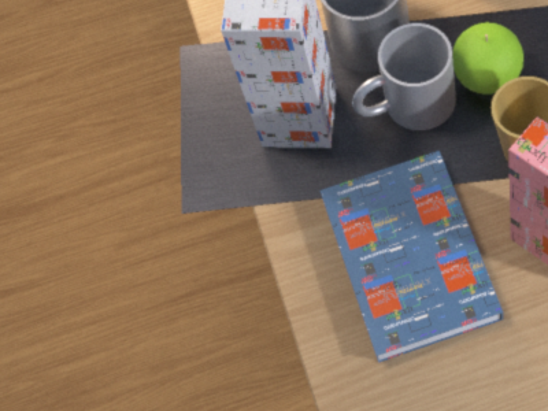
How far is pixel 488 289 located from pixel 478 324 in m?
0.034

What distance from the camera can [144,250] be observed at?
7.151 ft

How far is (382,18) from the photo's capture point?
136.5 centimetres

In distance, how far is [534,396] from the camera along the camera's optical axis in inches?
49.96

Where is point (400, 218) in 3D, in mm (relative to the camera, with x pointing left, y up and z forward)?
(-124, -13, 1347)

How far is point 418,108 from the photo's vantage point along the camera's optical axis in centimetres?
136.9

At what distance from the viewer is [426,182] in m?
1.359

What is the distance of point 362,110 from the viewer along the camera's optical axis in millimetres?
1381

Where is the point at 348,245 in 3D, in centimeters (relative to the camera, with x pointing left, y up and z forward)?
(-7.3, -3.9, 134.3)

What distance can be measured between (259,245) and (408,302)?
2.810ft

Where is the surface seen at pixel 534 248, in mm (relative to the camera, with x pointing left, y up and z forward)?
(-250, -42, 1312)

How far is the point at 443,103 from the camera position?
1376 mm

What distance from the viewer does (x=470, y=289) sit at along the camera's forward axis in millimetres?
1303

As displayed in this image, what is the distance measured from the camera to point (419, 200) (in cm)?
135.2
